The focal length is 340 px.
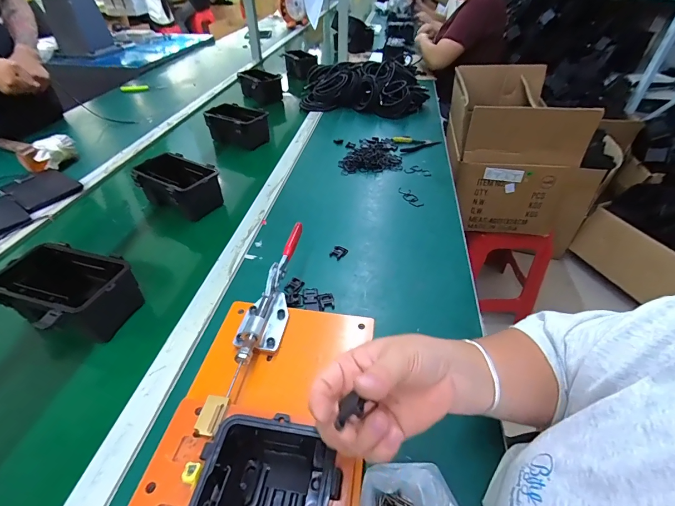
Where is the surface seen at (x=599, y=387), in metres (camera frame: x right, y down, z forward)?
(0.214, 0.110, 0.277)

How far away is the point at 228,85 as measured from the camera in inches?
54.60

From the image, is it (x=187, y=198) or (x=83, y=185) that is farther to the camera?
(x=83, y=185)

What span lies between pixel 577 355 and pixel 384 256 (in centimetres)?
34.3

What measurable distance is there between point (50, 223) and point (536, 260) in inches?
55.75

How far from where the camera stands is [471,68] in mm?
1278

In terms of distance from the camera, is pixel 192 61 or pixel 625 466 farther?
pixel 192 61

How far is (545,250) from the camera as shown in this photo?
1175 mm

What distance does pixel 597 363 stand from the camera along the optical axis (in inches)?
11.25

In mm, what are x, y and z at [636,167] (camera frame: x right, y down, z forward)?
(1738, -500, 1968)

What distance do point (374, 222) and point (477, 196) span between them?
0.511m

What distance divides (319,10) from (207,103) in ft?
1.972

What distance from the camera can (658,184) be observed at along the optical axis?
67.29 inches

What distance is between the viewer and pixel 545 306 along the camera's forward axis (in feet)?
5.901

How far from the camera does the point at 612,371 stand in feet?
0.895

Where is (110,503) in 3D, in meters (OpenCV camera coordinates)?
(-0.231, 0.255, 0.345)

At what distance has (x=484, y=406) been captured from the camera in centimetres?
29.1

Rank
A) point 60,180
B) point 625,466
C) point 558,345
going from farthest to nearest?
point 60,180, point 558,345, point 625,466

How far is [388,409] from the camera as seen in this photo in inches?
10.07

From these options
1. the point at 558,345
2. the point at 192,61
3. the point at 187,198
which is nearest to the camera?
the point at 558,345

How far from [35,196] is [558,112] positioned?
4.218 ft

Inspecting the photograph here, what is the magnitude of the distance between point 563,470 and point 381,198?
599mm

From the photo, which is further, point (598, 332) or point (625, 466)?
point (598, 332)
